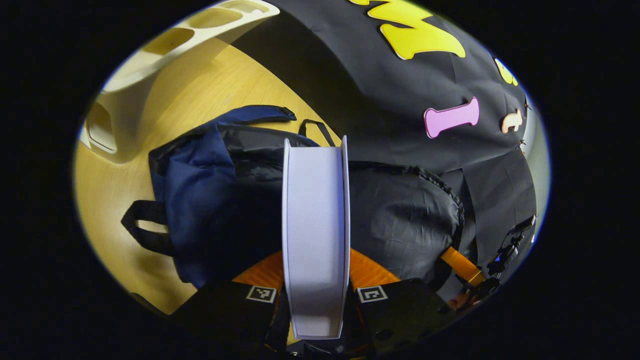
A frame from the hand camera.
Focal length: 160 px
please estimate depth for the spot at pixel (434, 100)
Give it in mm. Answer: around 340mm
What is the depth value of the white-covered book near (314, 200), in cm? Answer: around 9.9cm
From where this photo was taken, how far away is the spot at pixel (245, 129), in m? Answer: around 0.167m
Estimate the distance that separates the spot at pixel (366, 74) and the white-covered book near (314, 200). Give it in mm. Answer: around 419mm
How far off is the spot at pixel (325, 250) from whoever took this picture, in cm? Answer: around 9.1cm
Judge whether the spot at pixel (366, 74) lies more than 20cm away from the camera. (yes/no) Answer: yes
